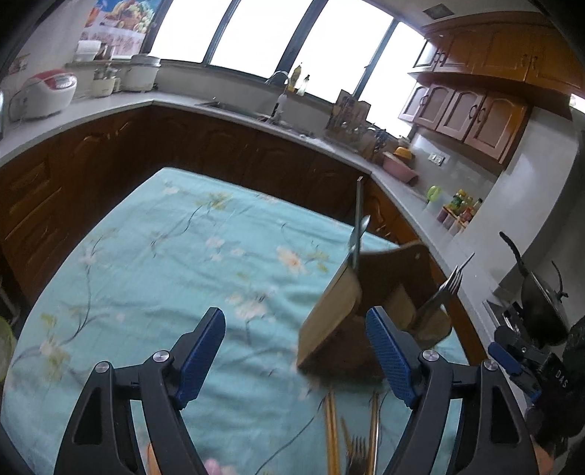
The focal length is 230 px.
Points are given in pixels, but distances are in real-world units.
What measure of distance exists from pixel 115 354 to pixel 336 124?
201.9 centimetres

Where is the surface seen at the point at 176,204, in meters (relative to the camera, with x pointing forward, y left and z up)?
(0.439, 0.242, 0.071)

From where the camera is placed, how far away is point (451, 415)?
24.3 cm

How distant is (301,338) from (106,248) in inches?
13.19

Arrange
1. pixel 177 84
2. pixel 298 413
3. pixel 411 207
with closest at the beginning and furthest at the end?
pixel 298 413 < pixel 411 207 < pixel 177 84

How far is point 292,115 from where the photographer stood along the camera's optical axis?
72.61 inches

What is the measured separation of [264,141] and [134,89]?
1174 mm

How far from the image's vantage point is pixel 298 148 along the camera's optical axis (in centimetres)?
134.2

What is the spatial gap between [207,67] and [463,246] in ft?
7.637

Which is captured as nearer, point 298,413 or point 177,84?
point 298,413

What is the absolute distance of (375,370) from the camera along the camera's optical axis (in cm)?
28.5

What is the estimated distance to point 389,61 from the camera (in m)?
1.685

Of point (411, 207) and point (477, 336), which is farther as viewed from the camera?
point (411, 207)

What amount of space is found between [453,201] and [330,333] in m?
1.518

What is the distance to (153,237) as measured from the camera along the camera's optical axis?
349mm

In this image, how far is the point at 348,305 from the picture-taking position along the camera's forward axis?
211 millimetres

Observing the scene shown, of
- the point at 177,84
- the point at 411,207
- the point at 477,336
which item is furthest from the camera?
the point at 177,84

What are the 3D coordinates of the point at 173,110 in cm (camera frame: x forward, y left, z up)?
(115.4, 74.2, 80.3)

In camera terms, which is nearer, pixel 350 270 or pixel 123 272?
pixel 350 270

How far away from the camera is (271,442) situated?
0.179m

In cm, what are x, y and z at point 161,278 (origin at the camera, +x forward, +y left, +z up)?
(29.5, 19.1, -5.8)

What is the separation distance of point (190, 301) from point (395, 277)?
0.270 m

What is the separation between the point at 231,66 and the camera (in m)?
1.681
